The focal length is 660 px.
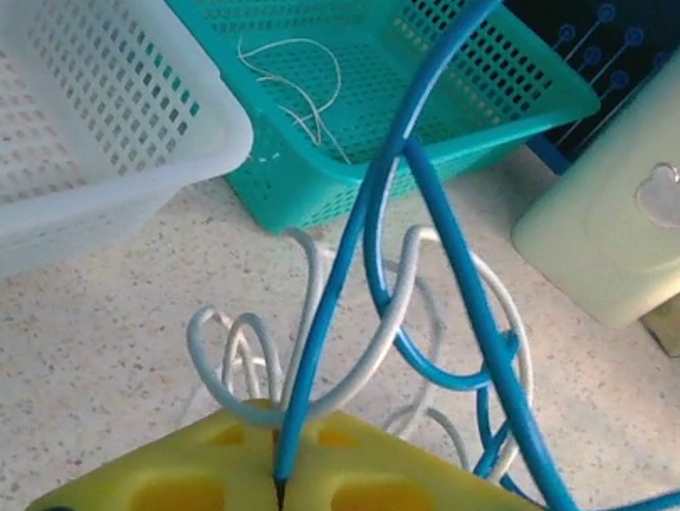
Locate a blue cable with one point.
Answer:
[407,136]

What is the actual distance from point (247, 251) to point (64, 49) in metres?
0.18

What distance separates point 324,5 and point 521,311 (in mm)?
333

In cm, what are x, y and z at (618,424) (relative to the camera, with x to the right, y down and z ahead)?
(19.5, 11.8, 49.1)

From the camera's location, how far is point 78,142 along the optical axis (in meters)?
0.40

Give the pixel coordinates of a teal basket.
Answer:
[474, 69]

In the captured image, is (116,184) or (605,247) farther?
(605,247)

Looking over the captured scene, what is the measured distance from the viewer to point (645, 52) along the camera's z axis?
25.56 inches

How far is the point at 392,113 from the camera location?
0.60m

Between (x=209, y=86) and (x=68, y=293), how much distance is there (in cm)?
13.8

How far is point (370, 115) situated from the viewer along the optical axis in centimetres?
58.6

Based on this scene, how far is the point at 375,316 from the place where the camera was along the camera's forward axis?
0.45 meters

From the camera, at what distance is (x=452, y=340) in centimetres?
46.6

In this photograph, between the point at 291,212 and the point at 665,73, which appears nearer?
the point at 291,212

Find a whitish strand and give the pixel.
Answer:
(298, 78)

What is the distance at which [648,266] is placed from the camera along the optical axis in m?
0.51

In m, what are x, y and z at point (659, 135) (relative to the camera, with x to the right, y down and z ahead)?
(0.216, -0.083, 0.462)

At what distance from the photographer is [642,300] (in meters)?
0.53

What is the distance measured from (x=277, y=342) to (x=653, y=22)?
1.625 feet

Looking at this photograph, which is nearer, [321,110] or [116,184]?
[116,184]
